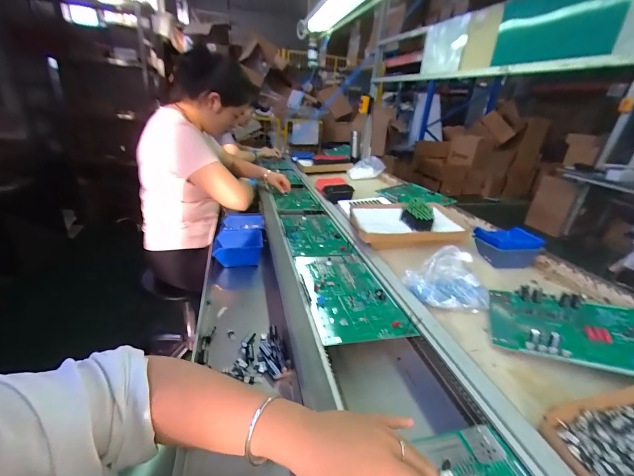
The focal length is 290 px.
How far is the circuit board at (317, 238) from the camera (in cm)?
93.6
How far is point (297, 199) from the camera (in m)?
1.282
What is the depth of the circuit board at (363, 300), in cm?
65.0
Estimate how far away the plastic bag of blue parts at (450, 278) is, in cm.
62.4
